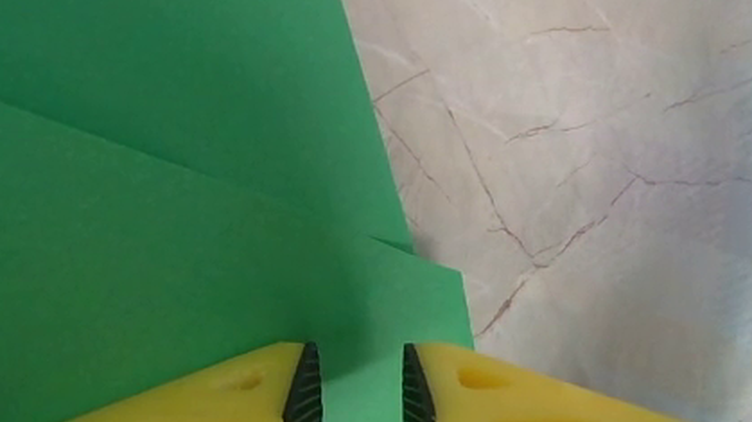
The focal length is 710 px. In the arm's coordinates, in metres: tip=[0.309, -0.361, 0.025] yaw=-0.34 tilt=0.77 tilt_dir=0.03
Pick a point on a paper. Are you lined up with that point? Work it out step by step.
Paper: at (92, 200)
Where the gripper would land if it went straight down: (342, 369)
Error right in the picture ≈ -0.031 m
Error up in the picture ≈ 0.031 m
Picture right, in the arm's axes = (cos(yaw), sin(yaw)) = (cos(-0.34), sin(-0.34)) = (0.943, -0.333)
Picture up, in the arm's axes = (-sin(yaw), cos(yaw)) = (0.333, 0.943)
Move = error right * picture right + error up * picture up = -0.031 * (0.943, -0.333) + 0.031 * (0.333, 0.943) = (-0.019, 0.040) m
New position = tip + move = (0.309, -0.361) + (-0.019, 0.040) = (0.290, -0.321) m
Distance to move = sqrt((-0.019)^2 + 0.040^2) = 0.044 m
Lined up (within 0.02 m)? 0.044 >= 0.02, so no
